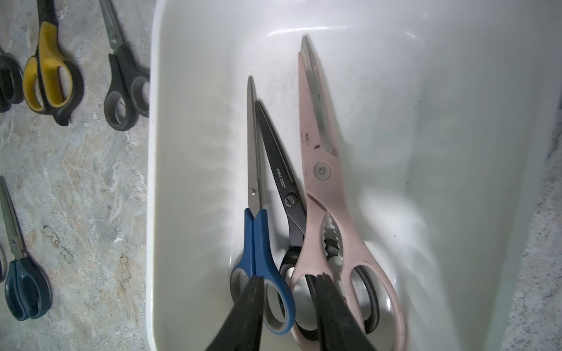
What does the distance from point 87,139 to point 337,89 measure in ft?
0.823

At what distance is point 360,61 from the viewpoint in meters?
0.132

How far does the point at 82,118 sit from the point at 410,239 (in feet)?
1.040

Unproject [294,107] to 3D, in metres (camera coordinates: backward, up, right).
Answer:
(-0.146, 0.045, 0.007)

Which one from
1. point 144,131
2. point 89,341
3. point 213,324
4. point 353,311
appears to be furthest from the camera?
point 89,341

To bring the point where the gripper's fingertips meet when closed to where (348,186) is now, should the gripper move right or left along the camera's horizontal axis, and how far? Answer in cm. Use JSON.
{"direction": "right", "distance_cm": 4.6}

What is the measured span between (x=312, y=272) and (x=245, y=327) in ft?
0.231

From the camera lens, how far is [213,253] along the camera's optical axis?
15.8 cm

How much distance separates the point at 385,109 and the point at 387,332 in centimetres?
14.9

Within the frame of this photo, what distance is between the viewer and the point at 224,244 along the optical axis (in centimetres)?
16.8

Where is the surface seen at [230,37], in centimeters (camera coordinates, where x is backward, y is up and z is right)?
(-12.8, 8.2, -3.5)

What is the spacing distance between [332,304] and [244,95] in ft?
0.460

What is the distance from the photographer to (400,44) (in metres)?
0.124

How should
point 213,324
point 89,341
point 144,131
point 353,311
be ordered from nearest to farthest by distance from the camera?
point 353,311, point 213,324, point 144,131, point 89,341

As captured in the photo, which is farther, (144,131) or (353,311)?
(144,131)

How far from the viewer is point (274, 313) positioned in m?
0.152

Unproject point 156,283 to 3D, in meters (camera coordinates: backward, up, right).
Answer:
(-0.120, -0.063, -0.078)

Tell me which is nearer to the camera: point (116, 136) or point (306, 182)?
point (306, 182)

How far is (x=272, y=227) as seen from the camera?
161 millimetres

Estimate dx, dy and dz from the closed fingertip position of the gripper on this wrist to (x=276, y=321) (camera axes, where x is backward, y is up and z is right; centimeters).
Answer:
(-4.6, -4.9, -0.6)

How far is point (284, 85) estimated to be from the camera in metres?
0.145

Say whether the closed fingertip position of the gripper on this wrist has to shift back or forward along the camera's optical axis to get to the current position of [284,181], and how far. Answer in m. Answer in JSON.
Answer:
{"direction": "forward", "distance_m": 0.050}

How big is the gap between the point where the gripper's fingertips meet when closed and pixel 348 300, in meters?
0.058

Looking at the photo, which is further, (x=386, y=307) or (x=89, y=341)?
(x=89, y=341)

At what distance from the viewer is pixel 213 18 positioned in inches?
4.42

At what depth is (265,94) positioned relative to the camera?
149mm
